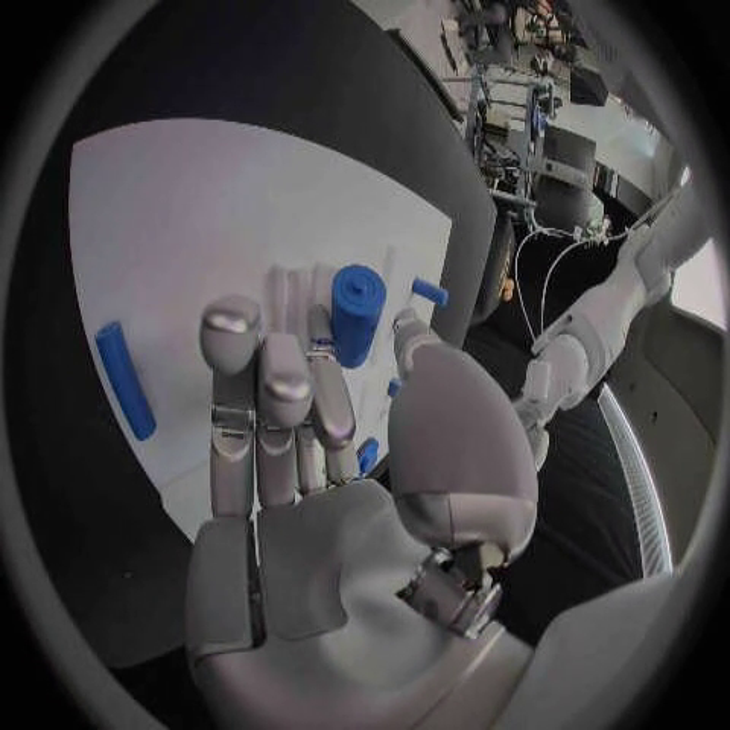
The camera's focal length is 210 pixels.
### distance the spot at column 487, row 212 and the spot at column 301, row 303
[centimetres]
52.8 centimetres

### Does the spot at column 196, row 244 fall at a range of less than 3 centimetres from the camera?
Nope

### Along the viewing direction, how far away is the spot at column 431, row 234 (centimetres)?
22.9 centimetres

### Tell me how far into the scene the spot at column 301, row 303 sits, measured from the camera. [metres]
0.135 metres

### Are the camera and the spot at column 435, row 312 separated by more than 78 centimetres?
Nope

